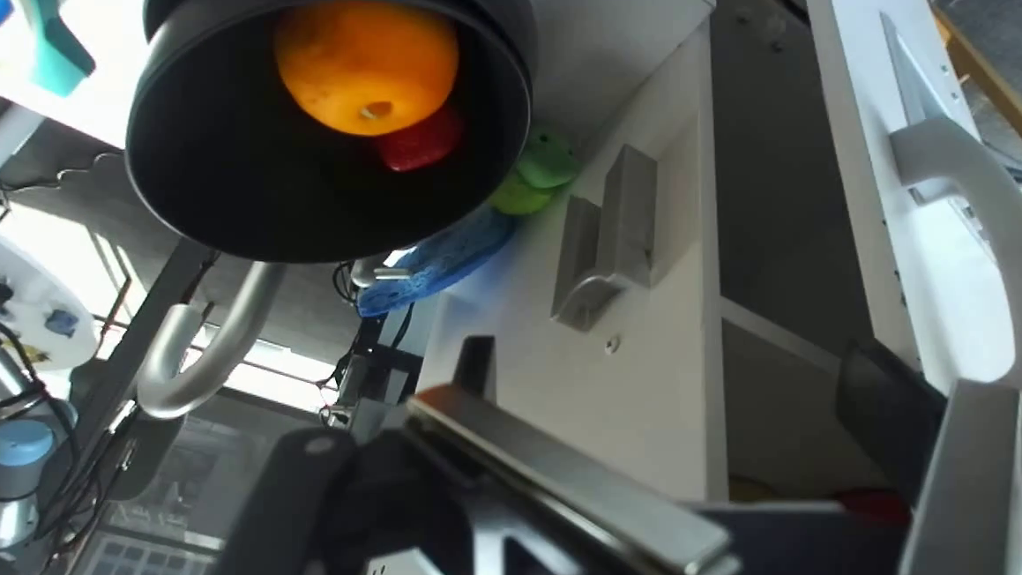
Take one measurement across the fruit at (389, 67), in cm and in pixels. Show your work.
Physical span ≈ 7.5 cm
Edges: (278, 67), (457, 67)
Span in the image = 457 - 278 = 179 px
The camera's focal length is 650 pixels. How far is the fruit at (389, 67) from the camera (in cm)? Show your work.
Depth = focal length · physical span / span in the image = 650 · 7.5 / 179 = 27.2 cm
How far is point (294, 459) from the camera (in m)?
0.097
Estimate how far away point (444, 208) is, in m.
0.366
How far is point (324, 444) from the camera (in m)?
0.100
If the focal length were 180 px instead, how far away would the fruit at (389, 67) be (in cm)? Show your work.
Depth = focal length · physical span / span in the image = 180 · 7.5 / 179 = 7.5 cm
